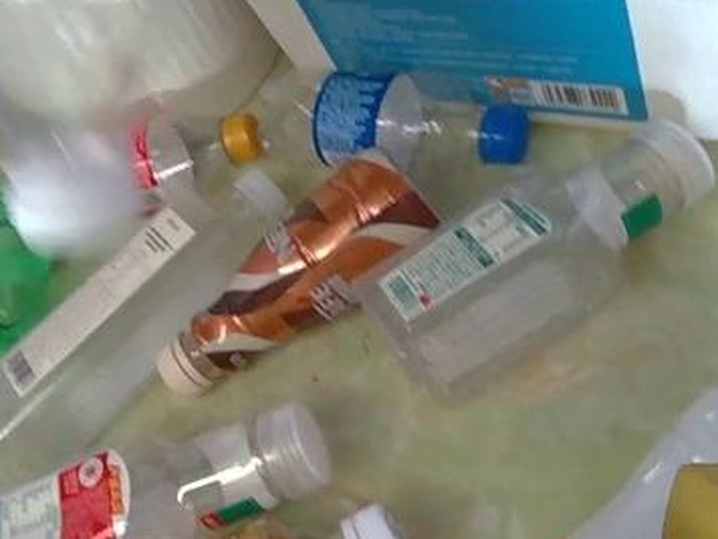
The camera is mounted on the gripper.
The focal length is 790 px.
In this picture, how far from the camera is the spot at (485, 110)?
Answer: ~42.3 cm
I want to know how far the spot at (136, 275) is from the camera.
Answer: ~41.6 cm
Which is closer to the camera if you compare the spot at (255, 85) and the spot at (513, 499)?
Answer: the spot at (513, 499)
Please report the distance between the lens and the spot at (372, 525).
Answer: ~30.8 cm
what is distance of the spot at (144, 420) to the camera
Answer: ~43.4 cm
So how far is the spot at (255, 85) from the spot at (136, 275)?
Answer: ~19.6 cm
The spot at (460, 332) — depth?
Answer: ~33.8 cm
